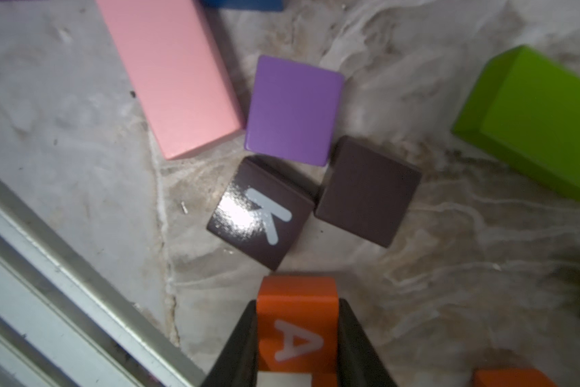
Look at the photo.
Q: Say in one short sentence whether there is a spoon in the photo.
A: No, there is no spoon in the photo.
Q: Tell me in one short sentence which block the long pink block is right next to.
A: The long pink block is next to the purple block.
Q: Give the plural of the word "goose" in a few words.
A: The plural is "geese".
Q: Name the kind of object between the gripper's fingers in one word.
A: Block
